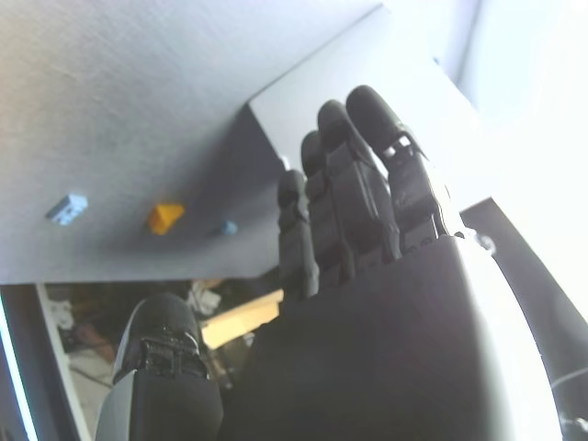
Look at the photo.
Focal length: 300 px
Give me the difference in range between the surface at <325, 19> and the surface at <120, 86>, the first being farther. About 33 mm.
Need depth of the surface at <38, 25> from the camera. About 149 mm.
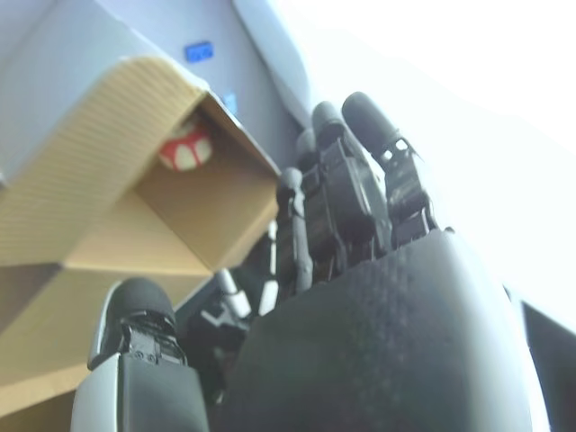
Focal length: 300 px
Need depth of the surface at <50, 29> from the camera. About 210 mm.
